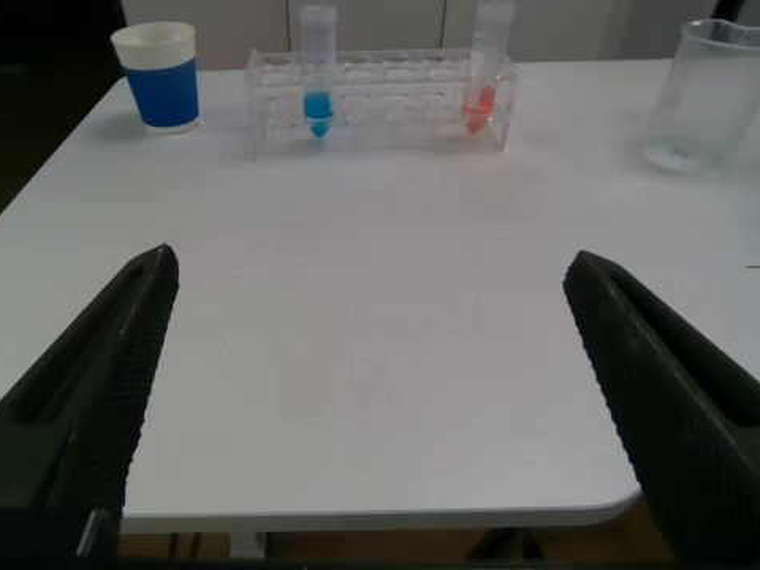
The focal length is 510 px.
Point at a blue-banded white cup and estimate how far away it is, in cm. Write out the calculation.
Position in the image: (154, 45)
Endpoints: (129, 80), (196, 76)
Span in the image = √((196 - 129)² + (80 - 76)²) = 67 px
True span ≈ 6.3 cm
Distance = focal length × true span / span in the image = 510 × 6.3 / 67 = 48.0 cm
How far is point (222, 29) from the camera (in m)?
1.237
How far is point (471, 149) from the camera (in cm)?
48.2
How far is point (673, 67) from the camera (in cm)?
42.5
